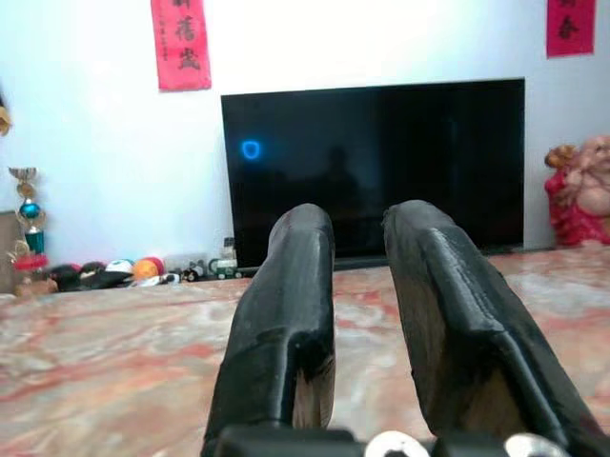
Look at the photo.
Given pixel (593, 299) and pixel (210, 263), return the one closer to the camera.
A. pixel (593, 299)
B. pixel (210, 263)
=> A. pixel (593, 299)
Which is nearer in depth, pixel (191, 438) or pixel (79, 297)?
A. pixel (79, 297)
B. pixel (191, 438)
=> B. pixel (191, 438)
What's the camera depth reading for pixel (601, 46)?
A. 32 inches
B. 56 inches
=> B. 56 inches
